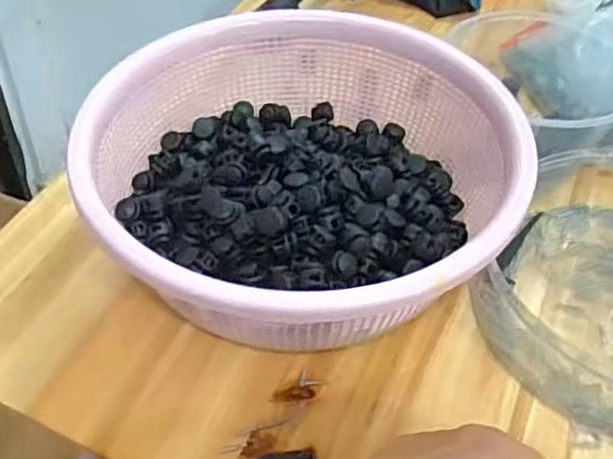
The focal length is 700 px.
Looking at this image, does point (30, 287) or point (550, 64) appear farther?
point (550, 64)

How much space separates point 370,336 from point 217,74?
29.5 cm

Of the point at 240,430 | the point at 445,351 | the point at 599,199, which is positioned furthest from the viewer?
the point at 599,199

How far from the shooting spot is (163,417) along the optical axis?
0.405 m

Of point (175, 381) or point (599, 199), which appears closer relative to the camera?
point (175, 381)

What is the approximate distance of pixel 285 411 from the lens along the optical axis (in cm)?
41.1

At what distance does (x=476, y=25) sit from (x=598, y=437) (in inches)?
17.90

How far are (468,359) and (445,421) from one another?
1.86 inches

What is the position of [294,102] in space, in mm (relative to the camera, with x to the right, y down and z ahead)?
(-11, -113, 621)

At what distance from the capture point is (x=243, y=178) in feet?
1.466

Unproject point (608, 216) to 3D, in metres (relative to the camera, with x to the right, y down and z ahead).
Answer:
(0.222, -0.010, 0.522)

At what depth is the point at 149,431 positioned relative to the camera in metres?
0.397

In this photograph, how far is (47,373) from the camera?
42.6 centimetres

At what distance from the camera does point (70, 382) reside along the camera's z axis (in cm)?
42.1

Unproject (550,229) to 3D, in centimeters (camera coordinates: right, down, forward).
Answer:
(17.7, 0.0, 51.3)

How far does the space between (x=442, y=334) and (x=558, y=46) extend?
299 millimetres

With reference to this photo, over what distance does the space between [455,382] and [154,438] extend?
183 mm

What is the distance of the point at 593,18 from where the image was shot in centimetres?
58.9

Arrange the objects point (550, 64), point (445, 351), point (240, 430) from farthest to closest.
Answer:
point (550, 64), point (445, 351), point (240, 430)

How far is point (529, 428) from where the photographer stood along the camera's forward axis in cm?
41.0

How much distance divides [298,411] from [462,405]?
97mm

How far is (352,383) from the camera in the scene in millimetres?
425
